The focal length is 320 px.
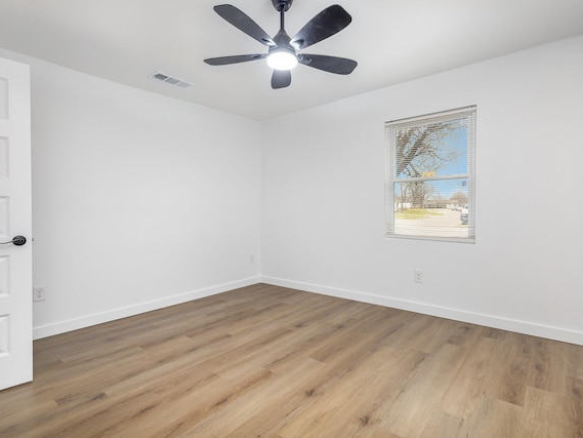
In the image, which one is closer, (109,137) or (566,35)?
(566,35)

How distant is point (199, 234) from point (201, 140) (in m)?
1.24

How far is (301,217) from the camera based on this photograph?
15.0ft

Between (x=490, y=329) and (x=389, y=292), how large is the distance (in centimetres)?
106

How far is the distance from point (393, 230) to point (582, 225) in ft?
5.46

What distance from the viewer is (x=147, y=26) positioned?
243cm

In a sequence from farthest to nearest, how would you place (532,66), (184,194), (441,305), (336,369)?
1. (184,194)
2. (441,305)
3. (532,66)
4. (336,369)

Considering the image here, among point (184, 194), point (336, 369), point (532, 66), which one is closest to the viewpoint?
point (336, 369)

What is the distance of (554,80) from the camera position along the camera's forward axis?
265 cm

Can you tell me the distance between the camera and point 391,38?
2548mm

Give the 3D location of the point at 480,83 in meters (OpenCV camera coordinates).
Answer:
(1.82, -1.30, 3.01)

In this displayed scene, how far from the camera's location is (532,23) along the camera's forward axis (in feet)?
7.64

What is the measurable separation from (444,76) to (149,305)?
13.3 feet

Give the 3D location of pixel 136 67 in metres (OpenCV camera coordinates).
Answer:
(-1.48, -1.45, 3.10)

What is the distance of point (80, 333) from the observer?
10.1 ft

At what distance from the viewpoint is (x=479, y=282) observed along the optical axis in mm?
3067

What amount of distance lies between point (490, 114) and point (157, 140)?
140 inches

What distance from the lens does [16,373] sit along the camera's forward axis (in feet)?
7.06

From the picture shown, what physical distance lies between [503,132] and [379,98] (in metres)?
1.38

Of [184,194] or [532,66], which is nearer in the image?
[532,66]

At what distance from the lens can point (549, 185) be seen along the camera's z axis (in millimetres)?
2681

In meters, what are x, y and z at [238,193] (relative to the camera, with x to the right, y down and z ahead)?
(-0.78, -0.38, 4.74)

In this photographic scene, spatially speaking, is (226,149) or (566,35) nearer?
(566,35)
